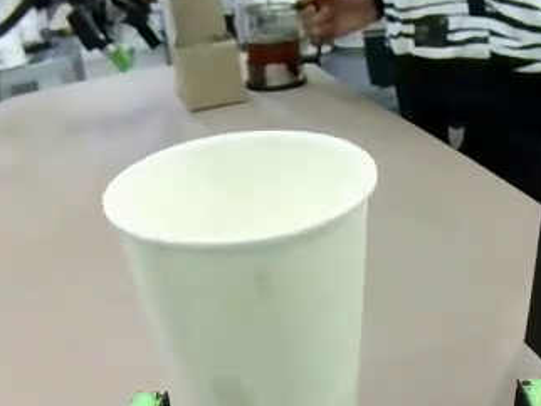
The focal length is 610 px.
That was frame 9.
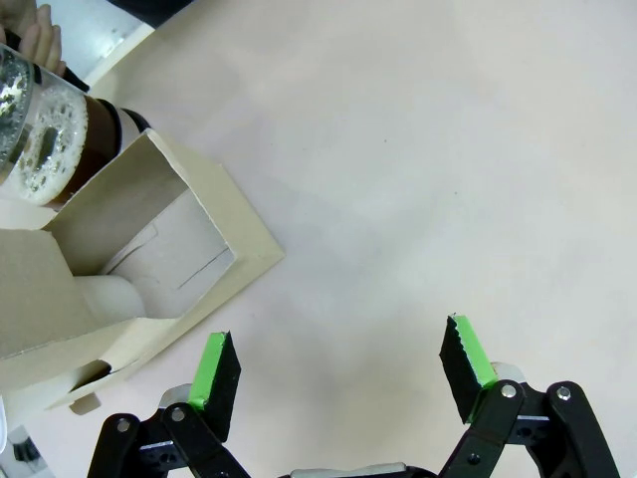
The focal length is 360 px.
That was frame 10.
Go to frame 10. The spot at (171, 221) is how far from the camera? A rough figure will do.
Approximately 26 cm.
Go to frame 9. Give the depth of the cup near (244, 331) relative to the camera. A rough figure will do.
Approximately 17 cm.
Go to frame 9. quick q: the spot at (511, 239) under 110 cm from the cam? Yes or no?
Yes.
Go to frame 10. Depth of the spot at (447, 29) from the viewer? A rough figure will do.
Approximately 24 cm.
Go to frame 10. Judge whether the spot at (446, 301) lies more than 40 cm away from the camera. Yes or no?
No.
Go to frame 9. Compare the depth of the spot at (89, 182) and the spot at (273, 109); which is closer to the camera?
The spot at (89, 182).
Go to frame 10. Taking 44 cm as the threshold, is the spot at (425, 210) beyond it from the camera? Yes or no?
No.
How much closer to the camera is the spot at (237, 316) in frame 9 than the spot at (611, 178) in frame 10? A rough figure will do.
5 cm.
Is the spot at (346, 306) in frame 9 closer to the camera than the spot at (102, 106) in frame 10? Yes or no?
Yes.
